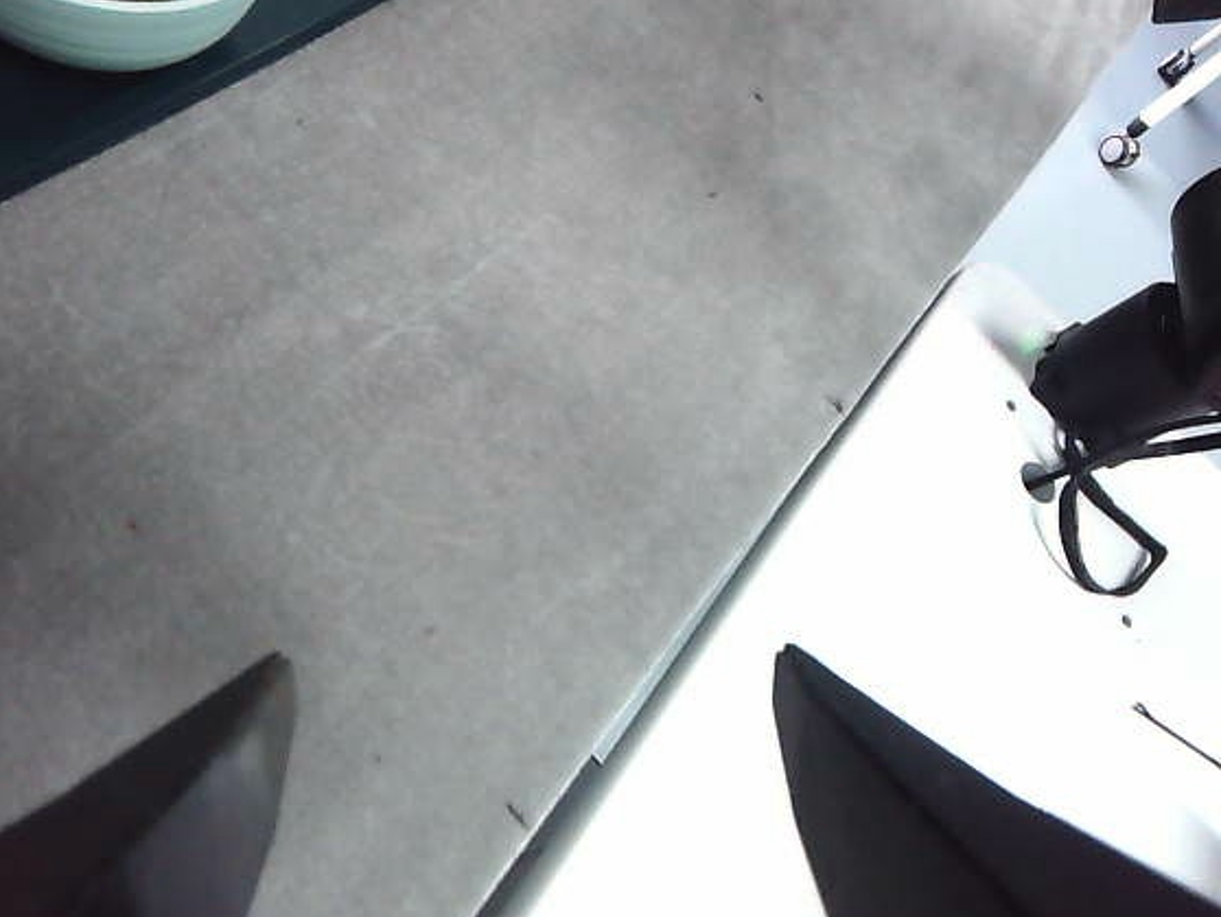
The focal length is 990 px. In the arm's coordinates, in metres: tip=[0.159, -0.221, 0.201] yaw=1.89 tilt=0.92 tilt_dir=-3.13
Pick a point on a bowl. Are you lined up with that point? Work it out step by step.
Bowl: pixel (66, 27)
Where the gripper would land if lowered straight down: (302, 848)
Error right in the image ≈ -0.100 m
Error up in the image ≈ 0.209 m
Image right, in the arm's axes = (cos(yaw), sin(yaw)) = (cos(1.89), sin(1.89)) = (-0.314, 0.949)
Image up, in the arm's axes = (-sin(yaw), cos(yaw)) = (-0.949, -0.314)
Move = error right * image right + error up * image up = -0.100 * (-0.314, 0.949) + 0.209 * (-0.949, -0.314) = (-0.167, -0.161) m
Goal = tip + move = (0.159, -0.221) + (-0.167, -0.161) = (-0.008, -0.382) m
Distance to move = sqrt((-0.167)^2 + (-0.161)^2) = 0.232 m
Lined up (within 0.02 m)? 0.232 >= 0.02, so no
